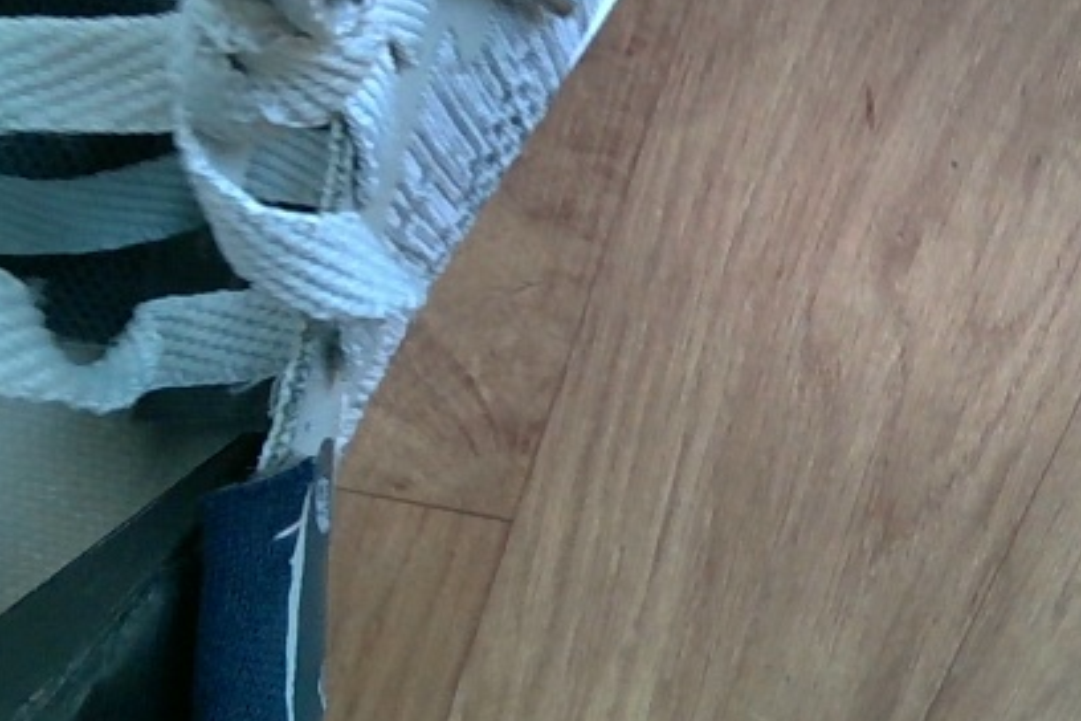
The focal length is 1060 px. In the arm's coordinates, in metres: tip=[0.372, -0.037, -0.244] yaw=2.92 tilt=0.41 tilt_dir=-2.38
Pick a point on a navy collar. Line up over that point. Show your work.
Navy collar: pixel (260, 674)
Where the gripper would land: (548, 267)
Offset right in the image ≈ -0.040 m
Offset up in the image ≈ -0.005 m
Image right, in the arm's axes = (cos(yaw), sin(yaw)) = (cos(2.92), sin(2.92)) = (-0.976, 0.220)
Image up, in the arm's axes = (-sin(yaw), cos(yaw)) = (-0.220, -0.976)
Move = offset right × image right + offset up × image up = -0.040 × (-0.976, 0.220) + (-0.005) × (-0.220, -0.976) = (0.040, -0.004) m
Target = tip + move = (0.372, -0.037) + (0.040, -0.004) = (0.412, -0.041) m
Distance to move = √(0.040² + (-0.004)²) = 0.040 m
Lined up to begin with (within 0.02 m)? 0.040 ≥ 0.02, so no
